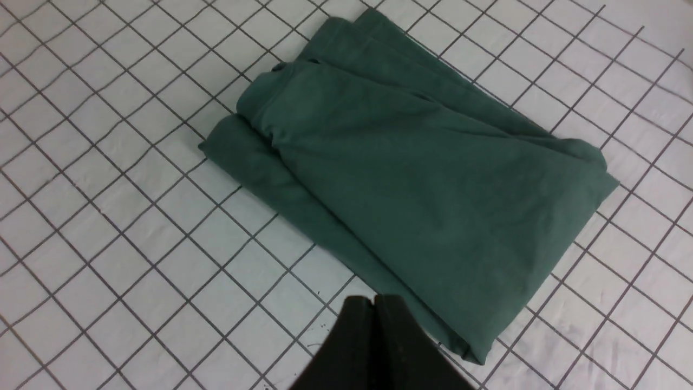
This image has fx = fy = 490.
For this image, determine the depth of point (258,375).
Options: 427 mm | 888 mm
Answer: 427 mm
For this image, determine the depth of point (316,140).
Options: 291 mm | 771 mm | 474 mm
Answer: 474 mm
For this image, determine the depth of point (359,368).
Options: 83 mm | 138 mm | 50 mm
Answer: 83 mm
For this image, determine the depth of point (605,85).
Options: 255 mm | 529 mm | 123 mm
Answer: 529 mm
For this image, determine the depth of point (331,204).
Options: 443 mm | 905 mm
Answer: 443 mm
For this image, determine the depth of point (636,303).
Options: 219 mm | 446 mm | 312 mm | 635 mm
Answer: 446 mm
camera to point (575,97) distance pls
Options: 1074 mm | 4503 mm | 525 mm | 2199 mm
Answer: 525 mm
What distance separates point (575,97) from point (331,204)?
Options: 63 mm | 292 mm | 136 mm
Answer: 292 mm
